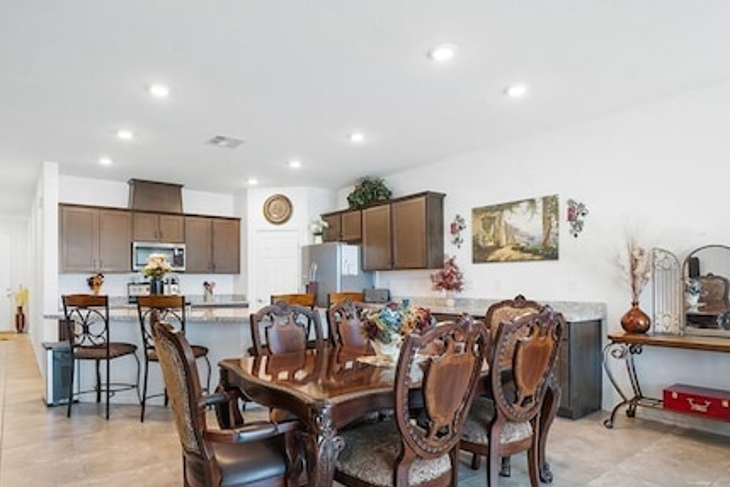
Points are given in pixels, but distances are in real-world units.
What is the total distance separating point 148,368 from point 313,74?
2996mm

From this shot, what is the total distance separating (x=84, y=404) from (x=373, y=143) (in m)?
3.86

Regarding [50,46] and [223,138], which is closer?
[50,46]

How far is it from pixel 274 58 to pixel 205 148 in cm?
224

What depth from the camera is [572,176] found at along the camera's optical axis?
4.61 m

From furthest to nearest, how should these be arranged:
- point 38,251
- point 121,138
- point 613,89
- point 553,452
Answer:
point 38,251, point 121,138, point 613,89, point 553,452

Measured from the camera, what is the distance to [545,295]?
187 inches

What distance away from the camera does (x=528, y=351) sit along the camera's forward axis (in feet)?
7.67

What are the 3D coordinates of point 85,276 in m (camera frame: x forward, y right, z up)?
(5.96, -3.80, -0.45)

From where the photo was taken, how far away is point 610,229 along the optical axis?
4.34 meters

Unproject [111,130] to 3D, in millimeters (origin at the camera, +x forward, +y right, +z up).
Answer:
(4243, -2388, 1052)

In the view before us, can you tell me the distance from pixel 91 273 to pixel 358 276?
3575 millimetres

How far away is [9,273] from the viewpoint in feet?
31.6

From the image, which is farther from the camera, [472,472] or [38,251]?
[38,251]

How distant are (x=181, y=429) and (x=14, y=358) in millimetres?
6523

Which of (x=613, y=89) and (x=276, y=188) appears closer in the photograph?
(x=613, y=89)

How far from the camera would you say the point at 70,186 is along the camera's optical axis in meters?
5.88

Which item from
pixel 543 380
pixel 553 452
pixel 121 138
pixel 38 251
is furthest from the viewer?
pixel 38 251

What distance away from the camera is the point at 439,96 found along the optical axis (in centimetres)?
379

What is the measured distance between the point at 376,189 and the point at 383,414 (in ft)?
13.0

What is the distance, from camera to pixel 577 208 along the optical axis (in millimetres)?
4558

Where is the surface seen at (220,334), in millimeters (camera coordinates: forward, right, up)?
(4344, -1417, -890)

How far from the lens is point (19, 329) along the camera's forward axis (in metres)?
9.51
